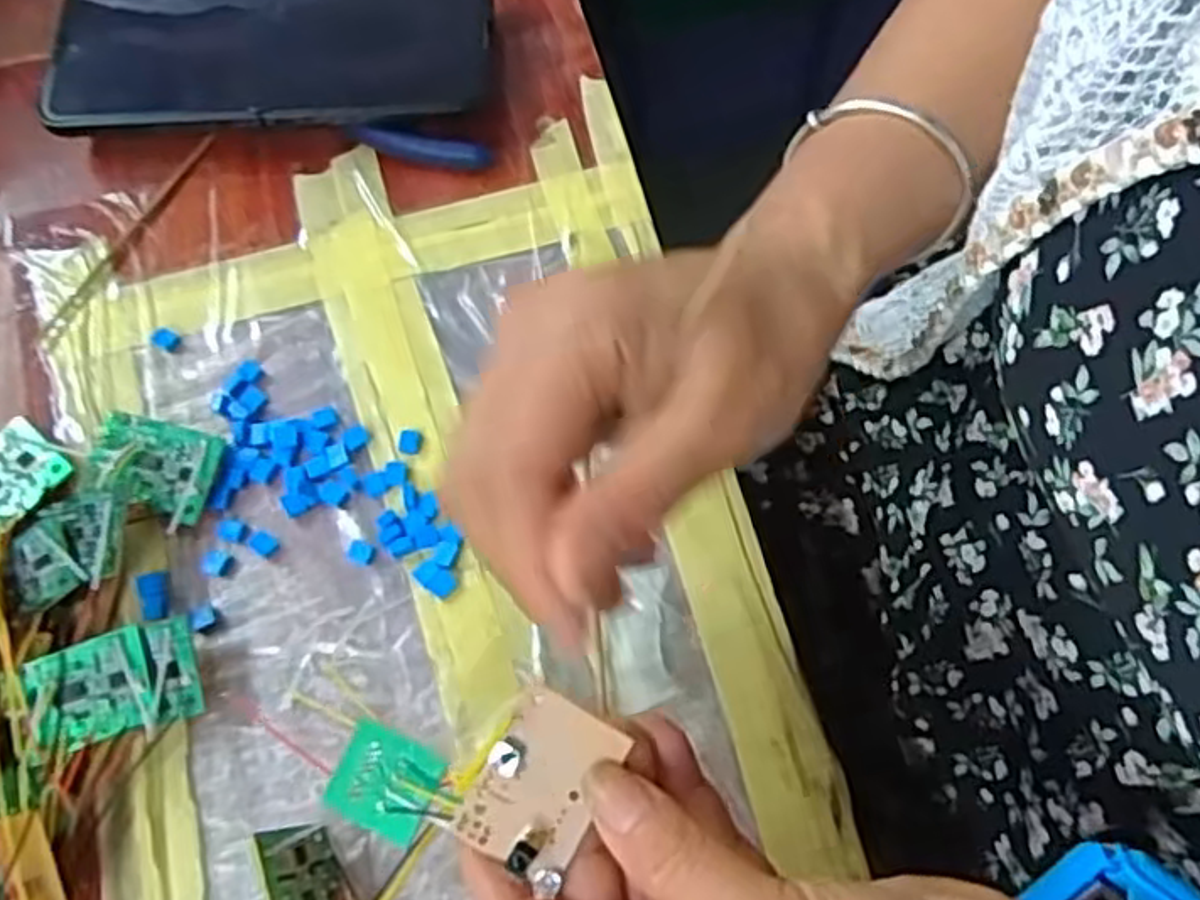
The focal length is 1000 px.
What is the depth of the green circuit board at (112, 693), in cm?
30.9
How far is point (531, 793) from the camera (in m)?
0.24
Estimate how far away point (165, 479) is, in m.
0.34
